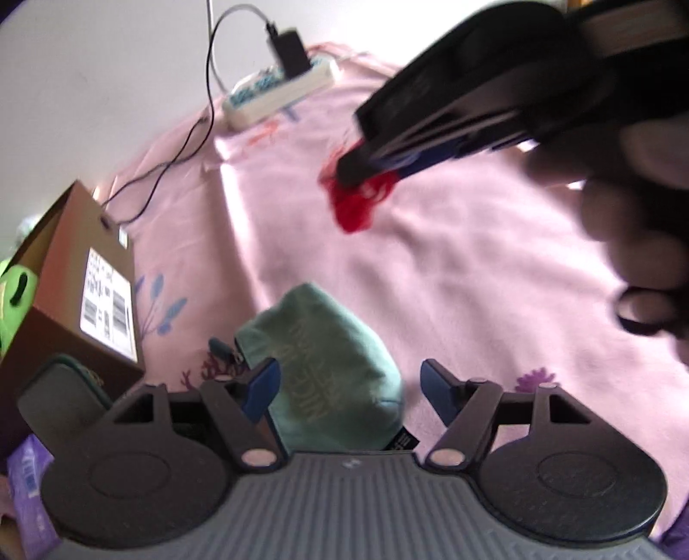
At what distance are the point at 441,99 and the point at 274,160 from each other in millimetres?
273

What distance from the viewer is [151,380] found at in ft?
0.673

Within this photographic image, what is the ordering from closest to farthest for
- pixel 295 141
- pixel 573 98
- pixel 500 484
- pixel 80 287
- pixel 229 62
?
pixel 500 484 < pixel 573 98 < pixel 80 287 < pixel 295 141 < pixel 229 62

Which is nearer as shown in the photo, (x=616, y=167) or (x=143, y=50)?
(x=616, y=167)

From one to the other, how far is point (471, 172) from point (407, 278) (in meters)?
0.108

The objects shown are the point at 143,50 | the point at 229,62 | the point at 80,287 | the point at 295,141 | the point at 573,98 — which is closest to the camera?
the point at 573,98

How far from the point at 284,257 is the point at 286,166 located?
0.389 feet

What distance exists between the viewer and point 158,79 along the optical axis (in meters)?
0.414

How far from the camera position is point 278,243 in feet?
0.792

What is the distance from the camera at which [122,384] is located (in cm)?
19.8

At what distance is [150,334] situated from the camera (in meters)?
0.233

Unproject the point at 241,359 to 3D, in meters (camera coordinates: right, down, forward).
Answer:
(-0.071, 0.046, 0.187)

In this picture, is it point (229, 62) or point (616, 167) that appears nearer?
point (616, 167)

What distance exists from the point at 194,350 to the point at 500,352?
20.3cm

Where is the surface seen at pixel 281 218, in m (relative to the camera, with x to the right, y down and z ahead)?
(-0.061, -0.055, 0.256)

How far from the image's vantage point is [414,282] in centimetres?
19.4

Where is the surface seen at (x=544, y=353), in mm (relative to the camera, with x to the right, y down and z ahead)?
(102, 37, 148)

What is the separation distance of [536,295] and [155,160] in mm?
567

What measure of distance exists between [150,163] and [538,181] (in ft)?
1.868

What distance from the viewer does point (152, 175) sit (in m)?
0.407

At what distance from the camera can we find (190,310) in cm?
23.3

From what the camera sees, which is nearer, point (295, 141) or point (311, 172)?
point (311, 172)

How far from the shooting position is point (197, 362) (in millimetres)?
204
